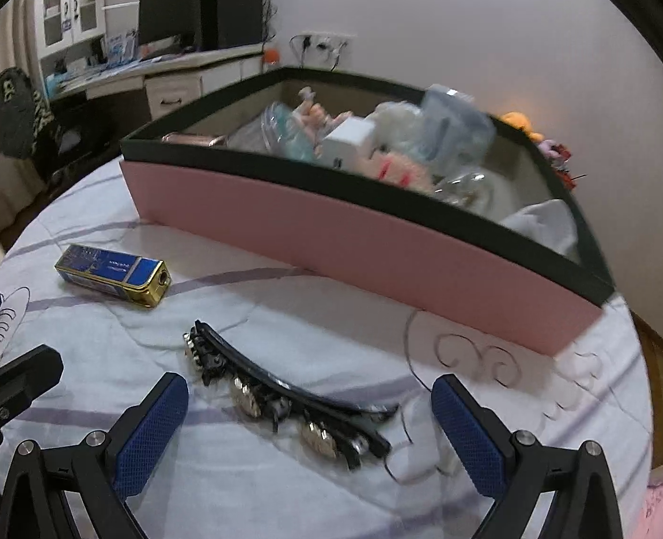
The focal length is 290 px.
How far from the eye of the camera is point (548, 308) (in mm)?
104

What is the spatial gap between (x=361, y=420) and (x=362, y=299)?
5.9 cm

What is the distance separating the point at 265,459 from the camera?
0.271 feet

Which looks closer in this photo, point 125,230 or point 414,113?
point 125,230

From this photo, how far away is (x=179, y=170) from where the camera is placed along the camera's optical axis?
0.124m

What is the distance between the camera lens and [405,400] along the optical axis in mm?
103

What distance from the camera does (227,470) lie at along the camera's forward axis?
0.255 ft

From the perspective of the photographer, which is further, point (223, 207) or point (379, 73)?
point (379, 73)

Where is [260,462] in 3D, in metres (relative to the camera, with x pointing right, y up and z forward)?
(-0.023, -0.066, 0.082)

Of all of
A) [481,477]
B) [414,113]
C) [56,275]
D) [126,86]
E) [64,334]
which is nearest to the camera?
[481,477]

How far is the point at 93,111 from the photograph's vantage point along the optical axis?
1064 mm

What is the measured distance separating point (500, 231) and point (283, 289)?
9.7 centimetres

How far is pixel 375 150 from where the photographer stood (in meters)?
0.176

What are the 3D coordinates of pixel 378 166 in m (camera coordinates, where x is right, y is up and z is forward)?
(0.027, 0.058, 0.157)

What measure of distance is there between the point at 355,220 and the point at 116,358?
0.388ft

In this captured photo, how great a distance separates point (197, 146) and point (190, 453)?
0.420ft

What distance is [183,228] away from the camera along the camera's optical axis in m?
0.153

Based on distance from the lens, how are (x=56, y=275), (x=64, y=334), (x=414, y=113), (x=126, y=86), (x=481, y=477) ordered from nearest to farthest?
(x=481, y=477)
(x=64, y=334)
(x=56, y=275)
(x=414, y=113)
(x=126, y=86)

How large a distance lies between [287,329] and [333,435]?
50 mm

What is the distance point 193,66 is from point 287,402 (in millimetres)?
1063

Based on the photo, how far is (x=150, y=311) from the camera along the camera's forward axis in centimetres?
11.5

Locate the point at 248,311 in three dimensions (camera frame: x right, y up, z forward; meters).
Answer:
(-0.036, -0.018, 0.124)

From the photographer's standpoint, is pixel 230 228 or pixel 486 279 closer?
pixel 486 279
